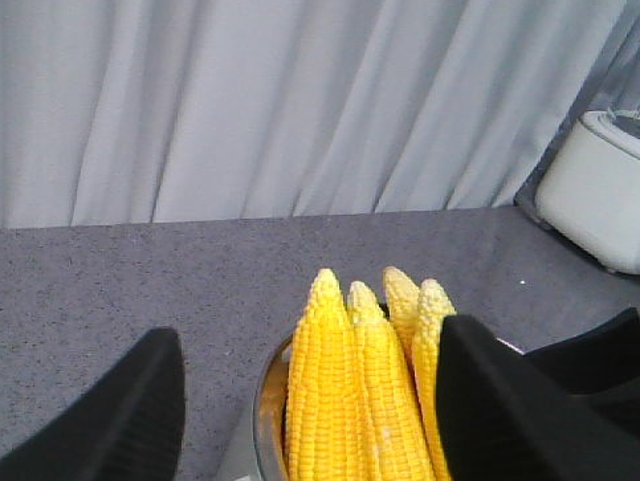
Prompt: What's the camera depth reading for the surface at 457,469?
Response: Approximately 11.1 cm

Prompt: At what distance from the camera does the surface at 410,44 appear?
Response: Approximately 74.1 cm

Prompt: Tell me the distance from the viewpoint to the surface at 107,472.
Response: Approximately 7.9 cm

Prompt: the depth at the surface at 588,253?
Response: Approximately 93.5 cm

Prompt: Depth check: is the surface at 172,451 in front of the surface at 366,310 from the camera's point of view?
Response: Yep

